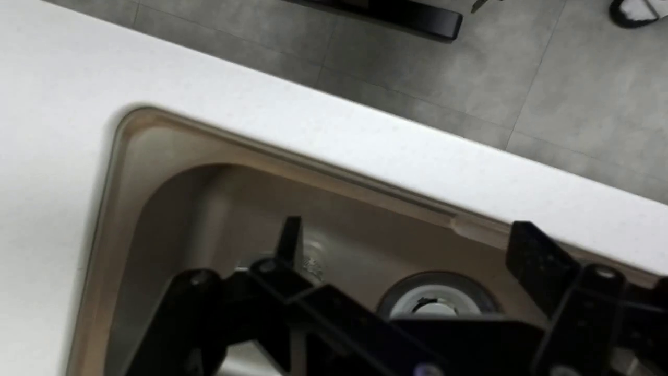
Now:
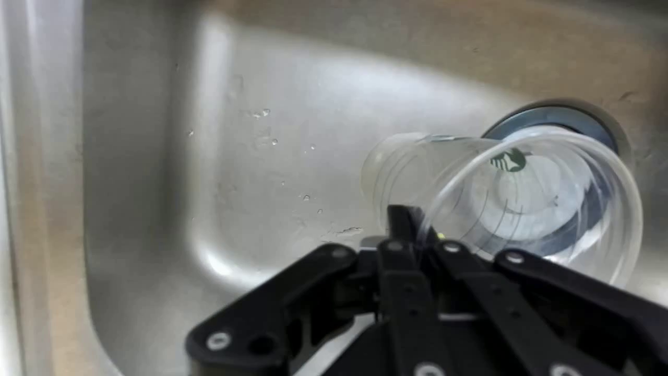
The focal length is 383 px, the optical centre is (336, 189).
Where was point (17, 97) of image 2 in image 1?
[95, 265]
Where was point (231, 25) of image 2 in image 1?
[227, 200]
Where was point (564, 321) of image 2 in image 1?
on the gripper
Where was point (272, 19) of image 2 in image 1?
[252, 200]
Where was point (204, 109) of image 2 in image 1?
[203, 245]
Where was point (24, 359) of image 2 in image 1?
out of view
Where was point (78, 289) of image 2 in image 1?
[99, 357]
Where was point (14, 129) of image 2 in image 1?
[90, 278]
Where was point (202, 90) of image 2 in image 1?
[204, 234]
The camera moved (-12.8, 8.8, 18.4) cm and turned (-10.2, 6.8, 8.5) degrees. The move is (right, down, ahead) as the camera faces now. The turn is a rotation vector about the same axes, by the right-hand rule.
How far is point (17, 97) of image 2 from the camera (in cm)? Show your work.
Match in image 1: (95, 265)
Lens distortion: small
Without the rotation = (95, 265) rotated by (10.2, -6.8, -8.5) degrees = (45, 239)
Disparity in y = 239 − 97 = 142 px
Pixels from centre = 239 − 189 = 50 px
Depth = (focal length × move down − pixels from centre × move ahead) / disparity = (383 × 8.8 − 50 × 18.4) / 142 = (3370.4 − 920) / 142 = 2450.4 / 142 = 17.3 cm
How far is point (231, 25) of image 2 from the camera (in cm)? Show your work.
Match in image 1: (227, 200)
Lens distortion: small
Without the rotation = (227, 200) rotated by (10.2, -6.8, -8.5) degrees = (173, 151)
Disparity in y = 151 − 25 = 126 px
Pixels from centre = 151 − 189 = -38 px
Depth = (focal length × move down − pixels from centre × move ahead) / disparity = (383 × 8.8 − (-38) × 18.4) / 126 = (3370.4 − (-699.2)) / 126 = 4069.6 / 126 = 32.3 cm
